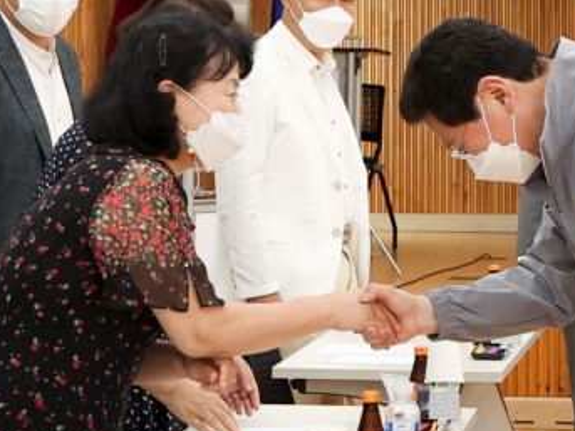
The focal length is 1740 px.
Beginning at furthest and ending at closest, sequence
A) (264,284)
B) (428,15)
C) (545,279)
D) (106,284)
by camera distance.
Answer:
(428,15)
(264,284)
(545,279)
(106,284)

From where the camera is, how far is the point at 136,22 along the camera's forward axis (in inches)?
115

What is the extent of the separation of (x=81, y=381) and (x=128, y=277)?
0.64ft

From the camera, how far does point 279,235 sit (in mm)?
4743

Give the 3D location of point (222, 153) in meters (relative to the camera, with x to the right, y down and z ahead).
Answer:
(-0.11, -0.10, 2.95)

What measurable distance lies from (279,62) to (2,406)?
232 cm

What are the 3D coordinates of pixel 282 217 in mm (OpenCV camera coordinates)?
(-13, 5, 4755)

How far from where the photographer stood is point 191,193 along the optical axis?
29.0 feet

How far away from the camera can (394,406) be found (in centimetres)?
297

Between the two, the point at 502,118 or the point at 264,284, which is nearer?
the point at 502,118

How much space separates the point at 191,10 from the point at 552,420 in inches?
190

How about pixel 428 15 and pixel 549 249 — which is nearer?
pixel 549 249

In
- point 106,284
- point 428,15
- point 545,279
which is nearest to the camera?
point 106,284

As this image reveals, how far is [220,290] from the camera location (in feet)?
15.6

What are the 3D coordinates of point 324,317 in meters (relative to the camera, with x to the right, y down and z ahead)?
(0.07, 0.19, 3.15)

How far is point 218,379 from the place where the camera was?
123 inches

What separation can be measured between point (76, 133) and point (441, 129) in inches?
26.4

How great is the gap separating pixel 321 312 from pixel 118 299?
62 cm

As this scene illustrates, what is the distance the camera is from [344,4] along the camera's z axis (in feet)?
16.2

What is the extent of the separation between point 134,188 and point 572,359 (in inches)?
112

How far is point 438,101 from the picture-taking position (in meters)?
2.83

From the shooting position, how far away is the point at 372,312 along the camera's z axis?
3.33 metres

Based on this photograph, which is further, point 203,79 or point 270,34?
point 270,34
